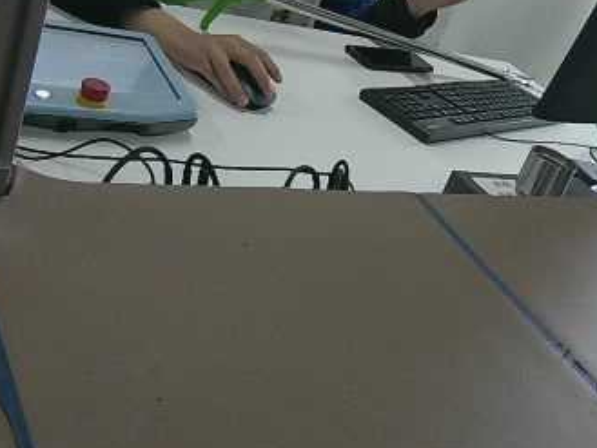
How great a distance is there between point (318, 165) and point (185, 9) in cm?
45.0

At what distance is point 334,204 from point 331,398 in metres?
0.243

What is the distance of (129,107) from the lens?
36.21 inches

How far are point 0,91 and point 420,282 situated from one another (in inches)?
13.10

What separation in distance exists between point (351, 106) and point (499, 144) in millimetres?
254

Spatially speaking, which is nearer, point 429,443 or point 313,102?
point 429,443

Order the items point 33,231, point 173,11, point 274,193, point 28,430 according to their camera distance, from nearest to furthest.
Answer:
point 28,430 → point 33,231 → point 274,193 → point 173,11

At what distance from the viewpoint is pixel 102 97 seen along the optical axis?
2.926 ft

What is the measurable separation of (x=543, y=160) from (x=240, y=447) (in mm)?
613

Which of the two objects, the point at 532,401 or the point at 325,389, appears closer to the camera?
the point at 325,389

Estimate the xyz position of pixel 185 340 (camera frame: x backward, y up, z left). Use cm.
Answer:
(-52.2, -6.9, 6.6)

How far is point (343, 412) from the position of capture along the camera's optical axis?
0.511 m

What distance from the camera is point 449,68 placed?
1.554 meters

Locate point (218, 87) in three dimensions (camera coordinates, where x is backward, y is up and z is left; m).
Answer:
(-1.105, 0.177, 0.103)

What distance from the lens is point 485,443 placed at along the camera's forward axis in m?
0.527

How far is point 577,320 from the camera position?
0.694 metres

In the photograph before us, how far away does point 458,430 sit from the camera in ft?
1.734

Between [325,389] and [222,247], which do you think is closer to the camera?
[325,389]

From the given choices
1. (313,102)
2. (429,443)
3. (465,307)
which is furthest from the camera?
(313,102)

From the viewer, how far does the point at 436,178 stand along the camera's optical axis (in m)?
1.099

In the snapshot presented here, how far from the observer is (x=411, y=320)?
0.615 meters

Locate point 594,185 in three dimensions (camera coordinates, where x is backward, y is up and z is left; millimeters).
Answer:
(-1231, 56, -443)

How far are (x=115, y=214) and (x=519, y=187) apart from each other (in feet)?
1.755
